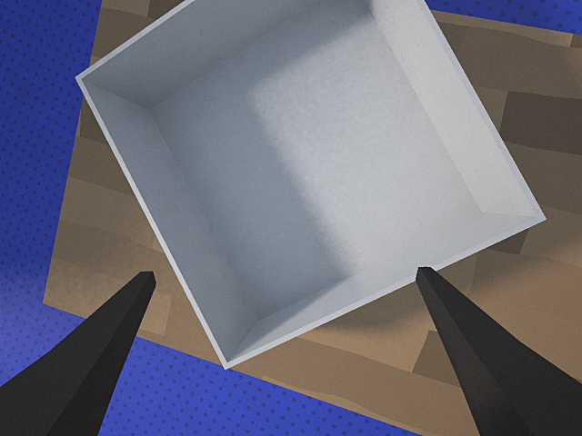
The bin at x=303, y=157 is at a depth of eleven inches.
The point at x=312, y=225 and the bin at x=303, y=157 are two inches apart.
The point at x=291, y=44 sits eleven inches from the camera.
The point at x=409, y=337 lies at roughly eleven inches from the camera.
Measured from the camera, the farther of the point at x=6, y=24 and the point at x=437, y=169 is the point at x=6, y=24.
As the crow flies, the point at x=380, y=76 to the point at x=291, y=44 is three inches.
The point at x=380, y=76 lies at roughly eleven inches from the camera.
